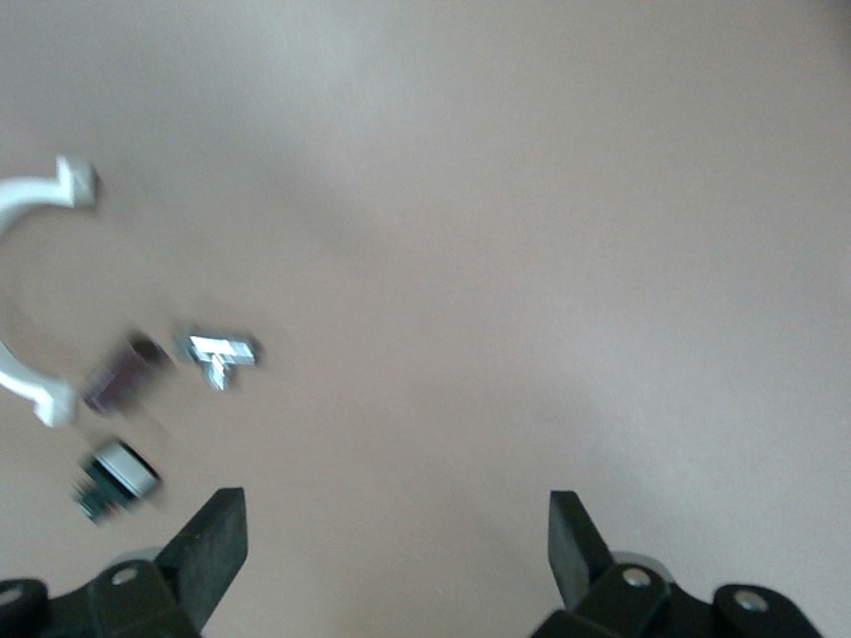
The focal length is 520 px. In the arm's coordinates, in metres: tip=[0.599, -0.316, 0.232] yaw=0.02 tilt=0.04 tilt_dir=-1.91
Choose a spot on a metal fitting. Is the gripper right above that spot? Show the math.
Metal fitting: at (217, 352)
Where the gripper would land: (421, 365)
Gap right in the image ~ -0.153 m
Gap up in the image ~ 0.016 m
Image right, in the arm's axes = (cos(yaw), sin(yaw)) = (cos(0.02), sin(0.02)) = (1.000, 0.020)
Image up, in the arm's axes = (-sin(yaw), cos(yaw)) = (-0.020, 1.000)
Move = gap right * image right + gap up * image up = -0.153 * (1.000, 0.020) + 0.016 * (-0.020, 1.000) = (-0.153, 0.013) m
Target = tip + move = (0.599, -0.316) + (-0.153, 0.013) = (0.446, -0.303) m
Length of the move = sqrt((-0.153)**2 + 0.013**2) = 0.154 m
Lined up (within 0.02 m)? 0.154 >= 0.02, so no
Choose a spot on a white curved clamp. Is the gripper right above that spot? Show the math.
White curved clamp: at (72, 189)
Where the gripper would land: (421, 365)
Gap right in the image ~ -0.248 m
Gap up in the image ~ 0.139 m
Image right, in the arm's axes = (cos(yaw), sin(yaw)) = (cos(0.02), sin(0.02)) = (1.000, 0.020)
Image up, in the arm's axes = (-sin(yaw), cos(yaw)) = (-0.020, 1.000)
Move = gap right * image right + gap up * image up = -0.248 * (1.000, 0.020) + 0.139 * (-0.020, 1.000) = (-0.251, 0.134) m
Target = tip + move = (0.599, -0.316) + (-0.251, 0.134) = (0.348, -0.182) m
Length of the move = sqrt((-0.251)**2 + 0.134**2) = 0.285 m
Lined up (within 0.02 m)? 0.285 >= 0.02, so no
